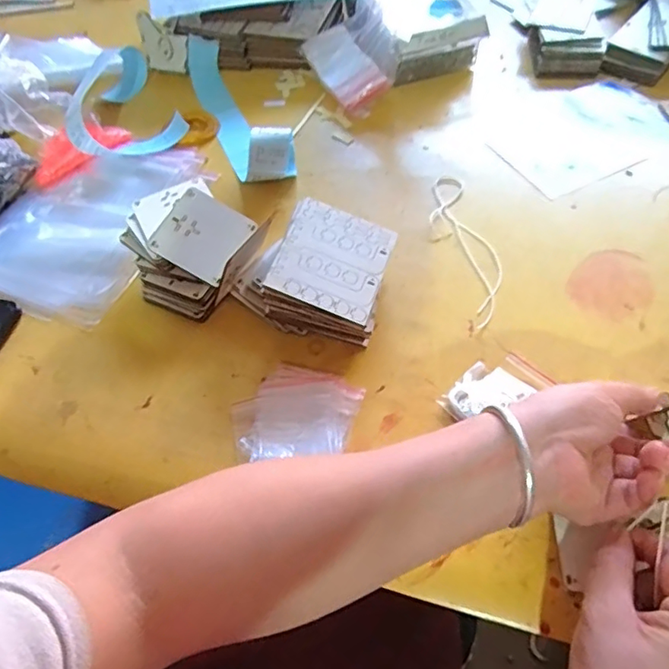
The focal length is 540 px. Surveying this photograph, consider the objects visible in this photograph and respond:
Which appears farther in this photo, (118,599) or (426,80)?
(426,80)

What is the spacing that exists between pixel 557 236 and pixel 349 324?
0.793 ft

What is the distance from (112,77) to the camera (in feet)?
2.438

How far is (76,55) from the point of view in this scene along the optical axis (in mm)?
774

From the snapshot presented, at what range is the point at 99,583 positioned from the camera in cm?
25.0

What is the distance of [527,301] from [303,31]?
486 mm

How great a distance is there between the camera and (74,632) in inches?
8.87

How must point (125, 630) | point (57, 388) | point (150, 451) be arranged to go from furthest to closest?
point (57, 388)
point (150, 451)
point (125, 630)

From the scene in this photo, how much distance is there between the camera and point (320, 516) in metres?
0.284

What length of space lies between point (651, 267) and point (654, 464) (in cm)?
26.7

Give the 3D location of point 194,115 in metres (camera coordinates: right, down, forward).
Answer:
(-0.173, -0.271, 0.675)

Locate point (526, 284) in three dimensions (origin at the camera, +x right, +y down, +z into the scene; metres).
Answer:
(0.179, -0.046, 0.507)

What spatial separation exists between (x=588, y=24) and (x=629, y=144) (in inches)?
8.29

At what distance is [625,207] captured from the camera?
556mm

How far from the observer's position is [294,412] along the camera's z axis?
0.443 meters

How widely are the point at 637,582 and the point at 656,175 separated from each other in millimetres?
443

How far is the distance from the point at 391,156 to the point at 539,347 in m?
0.302

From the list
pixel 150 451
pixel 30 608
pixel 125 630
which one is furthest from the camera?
pixel 150 451

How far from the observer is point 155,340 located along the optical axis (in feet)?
1.638

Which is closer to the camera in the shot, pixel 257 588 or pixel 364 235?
pixel 257 588

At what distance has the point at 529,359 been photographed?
457 millimetres

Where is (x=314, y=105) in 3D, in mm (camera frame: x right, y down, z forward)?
(-26, -294, 698)

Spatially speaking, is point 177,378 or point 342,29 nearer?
point 177,378
